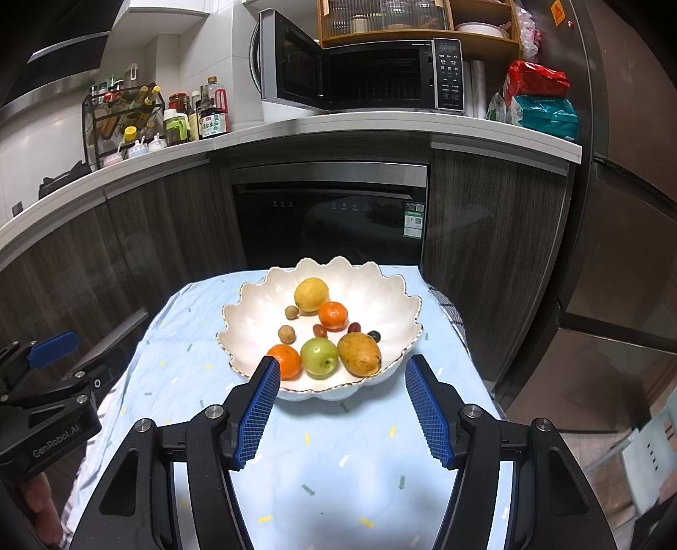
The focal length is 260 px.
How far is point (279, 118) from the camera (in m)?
0.754
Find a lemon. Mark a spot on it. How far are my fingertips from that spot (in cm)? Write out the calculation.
Where the fingertips would meet: at (344, 364), depth ≈ 12.9 cm
Lemon: at (311, 292), depth ≈ 41.0 cm
Forward = object depth − fingertip depth = 41.0 − 12.9 = 28.1 cm
Right of the fingertips ≈ -4.9 cm
Down from the fingertips ≈ -3.6 cm
Distance = √(forward² + right² + down²) = √(28.1² + (-4.9)² + (-3.6)²) = 28.8 cm
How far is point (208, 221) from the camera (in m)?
0.720
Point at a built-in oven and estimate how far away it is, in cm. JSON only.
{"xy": [363, 213], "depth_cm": 60.3}
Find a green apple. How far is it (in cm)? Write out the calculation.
Location: (318, 352)
Opposite edges: (319, 337), (319, 376)
Apparent span = 376 − 337 = 39 px
Actual span ≈ 4.8 cm
Depth = focal length × actual span ÷ apparent span = 260 × 4.8 ÷ 39 = 32.0 cm
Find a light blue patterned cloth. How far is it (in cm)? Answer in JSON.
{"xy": [346, 474], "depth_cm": 21.9}
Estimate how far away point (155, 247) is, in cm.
56.4
